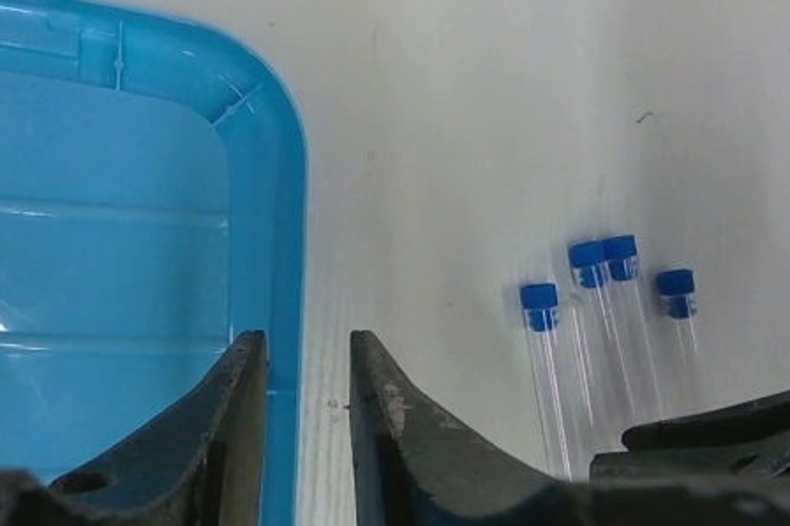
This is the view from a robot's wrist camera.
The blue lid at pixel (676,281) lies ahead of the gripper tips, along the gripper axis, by 9 centimeters.
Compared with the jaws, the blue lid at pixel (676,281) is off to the right.
